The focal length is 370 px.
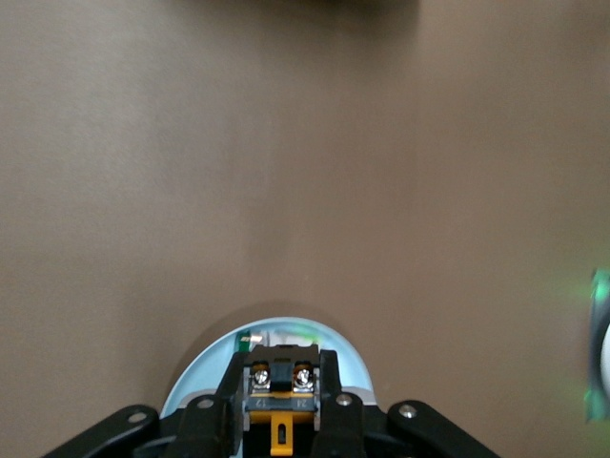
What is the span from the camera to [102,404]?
0.274 m

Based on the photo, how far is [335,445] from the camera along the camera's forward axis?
0.089 m

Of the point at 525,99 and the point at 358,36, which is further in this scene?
the point at 525,99

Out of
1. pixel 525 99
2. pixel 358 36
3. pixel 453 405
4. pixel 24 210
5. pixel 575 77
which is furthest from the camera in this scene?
pixel 575 77

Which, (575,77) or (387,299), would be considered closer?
(387,299)

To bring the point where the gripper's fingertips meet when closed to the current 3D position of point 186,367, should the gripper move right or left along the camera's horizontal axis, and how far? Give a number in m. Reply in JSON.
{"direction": "left", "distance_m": 0.088}

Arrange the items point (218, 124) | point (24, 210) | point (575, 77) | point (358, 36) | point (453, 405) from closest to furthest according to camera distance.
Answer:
point (24, 210) → point (218, 124) → point (358, 36) → point (453, 405) → point (575, 77)

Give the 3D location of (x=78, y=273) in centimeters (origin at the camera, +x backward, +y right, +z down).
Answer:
(-26.9, -16.9, 3.0)

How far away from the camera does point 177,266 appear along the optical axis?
29.5cm

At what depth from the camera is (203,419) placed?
0.352 feet

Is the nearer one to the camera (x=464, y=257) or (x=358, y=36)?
(x=358, y=36)

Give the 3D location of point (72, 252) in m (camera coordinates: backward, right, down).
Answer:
(-0.268, -0.172, 0.014)

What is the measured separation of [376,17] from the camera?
362mm

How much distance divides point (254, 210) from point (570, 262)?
16.09 inches

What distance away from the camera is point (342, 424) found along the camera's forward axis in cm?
10.3

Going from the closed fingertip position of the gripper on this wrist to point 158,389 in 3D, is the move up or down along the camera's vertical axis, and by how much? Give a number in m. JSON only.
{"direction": "down", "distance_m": 0.061}

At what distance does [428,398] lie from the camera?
0.383 metres

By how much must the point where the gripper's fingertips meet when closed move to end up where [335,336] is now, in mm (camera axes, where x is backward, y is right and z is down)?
(-161, 34, 29)

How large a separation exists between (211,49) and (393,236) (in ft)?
0.773

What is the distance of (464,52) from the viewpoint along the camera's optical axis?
0.402 m

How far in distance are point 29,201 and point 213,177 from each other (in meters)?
0.130

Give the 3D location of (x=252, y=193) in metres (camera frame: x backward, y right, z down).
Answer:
(-0.317, -0.048, -0.034)

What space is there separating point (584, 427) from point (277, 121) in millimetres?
536

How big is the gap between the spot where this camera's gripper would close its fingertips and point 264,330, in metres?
0.139

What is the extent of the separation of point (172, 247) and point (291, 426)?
20.2cm

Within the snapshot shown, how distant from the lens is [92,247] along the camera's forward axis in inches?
10.73

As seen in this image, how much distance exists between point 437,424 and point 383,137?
30.3cm
